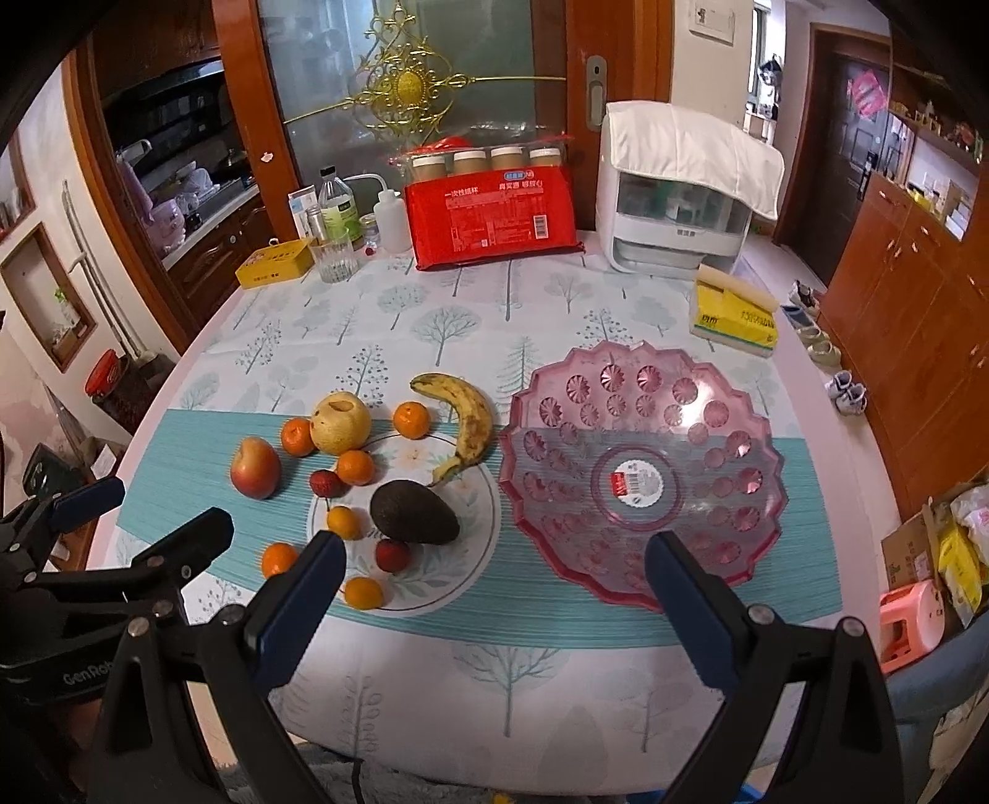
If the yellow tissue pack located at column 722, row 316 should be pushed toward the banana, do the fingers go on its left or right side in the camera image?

Right

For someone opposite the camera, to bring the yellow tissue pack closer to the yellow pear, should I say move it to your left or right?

Right

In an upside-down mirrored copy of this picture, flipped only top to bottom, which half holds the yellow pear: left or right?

Left

